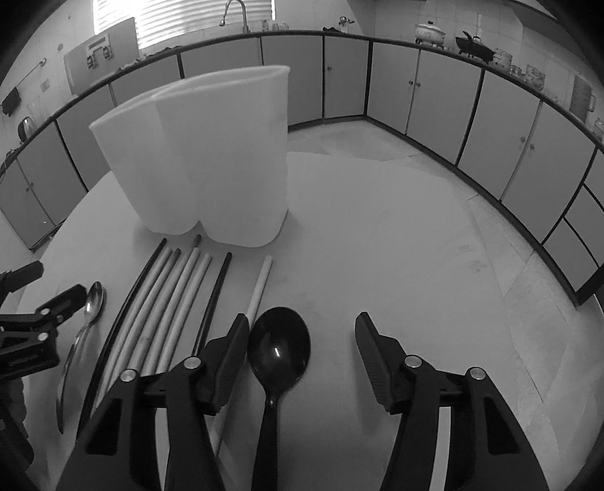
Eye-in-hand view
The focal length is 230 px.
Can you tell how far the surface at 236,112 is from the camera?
8.5 centimetres
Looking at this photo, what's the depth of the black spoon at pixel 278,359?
10.9 centimetres
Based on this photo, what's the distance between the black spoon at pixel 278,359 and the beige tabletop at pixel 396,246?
12.3 centimetres
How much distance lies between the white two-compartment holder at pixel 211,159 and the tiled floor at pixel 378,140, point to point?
161.9 centimetres
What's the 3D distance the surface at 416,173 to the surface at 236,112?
23.2 centimetres
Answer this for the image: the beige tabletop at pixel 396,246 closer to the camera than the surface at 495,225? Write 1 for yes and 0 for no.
1
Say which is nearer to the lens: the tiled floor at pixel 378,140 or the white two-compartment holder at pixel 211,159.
The white two-compartment holder
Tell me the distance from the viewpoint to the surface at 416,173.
24.2 centimetres
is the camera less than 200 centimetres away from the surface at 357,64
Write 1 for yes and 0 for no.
1
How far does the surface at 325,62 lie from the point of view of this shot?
117.2 centimetres
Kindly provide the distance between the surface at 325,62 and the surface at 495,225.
147.5 centimetres
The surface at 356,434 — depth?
9.3 centimetres
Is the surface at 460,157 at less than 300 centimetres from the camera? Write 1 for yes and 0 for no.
1
